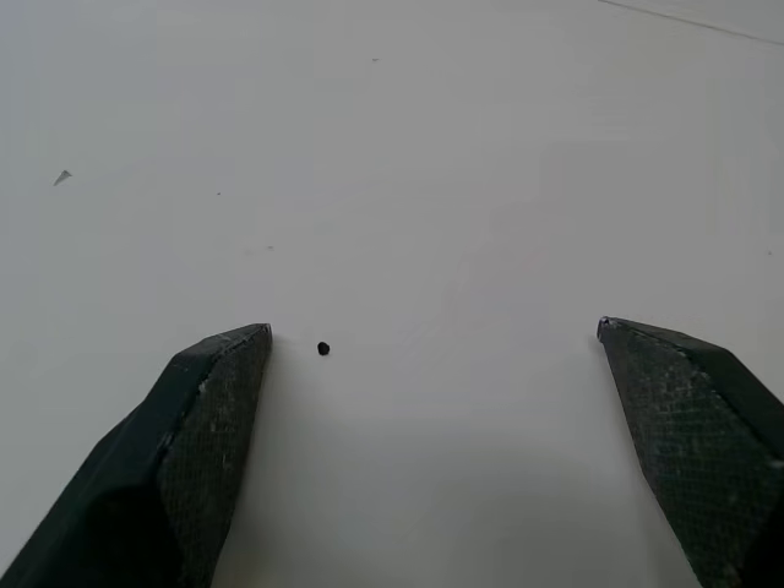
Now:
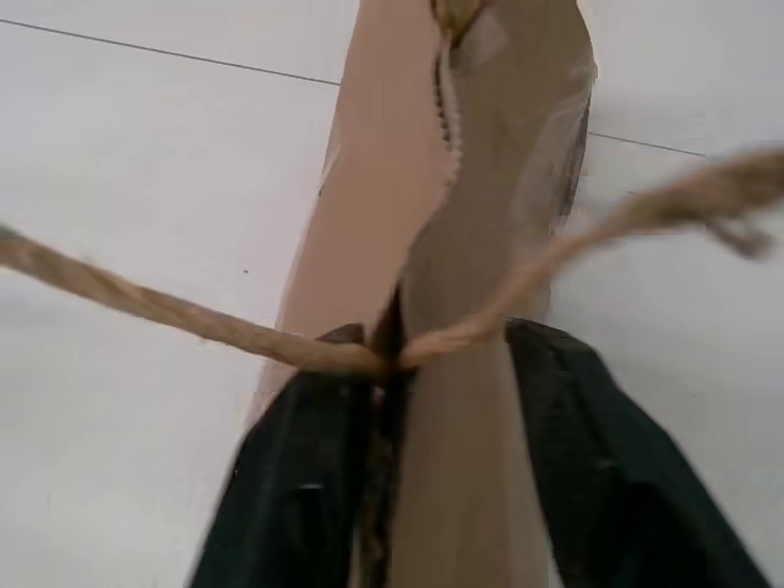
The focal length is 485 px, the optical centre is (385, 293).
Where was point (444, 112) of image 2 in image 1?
moved
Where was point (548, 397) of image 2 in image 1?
on the gripper
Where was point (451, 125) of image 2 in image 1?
moved
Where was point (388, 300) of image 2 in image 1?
moved
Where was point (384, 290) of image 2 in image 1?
moved
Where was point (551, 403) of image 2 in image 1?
on the gripper
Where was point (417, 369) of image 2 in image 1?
moved
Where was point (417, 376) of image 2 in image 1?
moved
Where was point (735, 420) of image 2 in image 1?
out of view
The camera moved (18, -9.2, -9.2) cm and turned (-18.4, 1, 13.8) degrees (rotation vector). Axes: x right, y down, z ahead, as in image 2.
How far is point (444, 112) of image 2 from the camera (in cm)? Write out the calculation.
Same point in image 1: it moved, so can't triangulate
Depth ≈ 8.2 cm
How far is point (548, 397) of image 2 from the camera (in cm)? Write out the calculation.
Same point in image 1: it moves with the camera, so can't triangulate
Depth ≈ 7.4 cm
